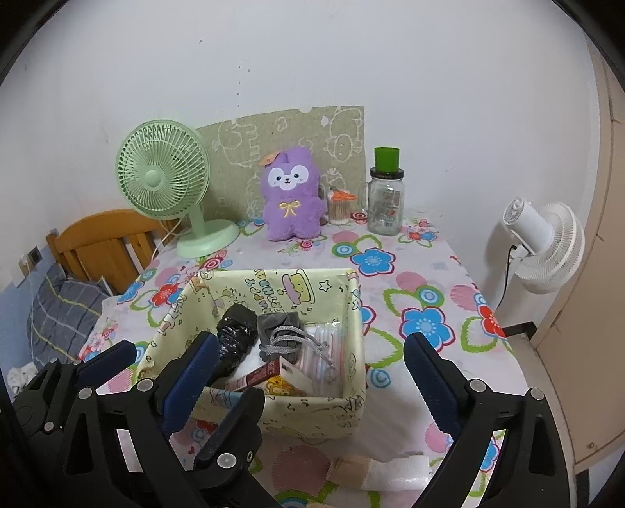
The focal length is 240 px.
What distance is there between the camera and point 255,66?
1.380 ft

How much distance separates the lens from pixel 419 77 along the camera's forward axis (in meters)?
0.410

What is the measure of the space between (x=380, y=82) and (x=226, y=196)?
0.513 meters

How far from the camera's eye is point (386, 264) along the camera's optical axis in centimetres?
42.5

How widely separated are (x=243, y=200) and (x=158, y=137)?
322 mm

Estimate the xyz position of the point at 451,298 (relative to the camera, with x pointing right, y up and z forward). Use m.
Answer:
(0.224, -0.049, 0.334)

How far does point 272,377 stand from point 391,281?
271 millimetres

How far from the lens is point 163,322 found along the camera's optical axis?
0.212m

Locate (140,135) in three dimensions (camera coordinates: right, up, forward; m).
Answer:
(-0.322, 0.251, 0.320)

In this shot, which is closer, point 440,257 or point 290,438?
point 290,438

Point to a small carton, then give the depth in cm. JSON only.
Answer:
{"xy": [274, 375], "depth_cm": 18.3}

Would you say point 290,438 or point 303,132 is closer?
point 290,438

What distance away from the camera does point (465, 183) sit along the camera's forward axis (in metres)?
0.558

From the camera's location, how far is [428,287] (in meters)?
0.363

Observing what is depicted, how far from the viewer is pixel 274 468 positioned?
0.566 ft

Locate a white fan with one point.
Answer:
(547, 245)

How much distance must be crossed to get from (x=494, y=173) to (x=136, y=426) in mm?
838

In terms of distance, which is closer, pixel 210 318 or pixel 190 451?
pixel 190 451

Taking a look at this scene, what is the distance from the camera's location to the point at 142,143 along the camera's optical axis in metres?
0.330
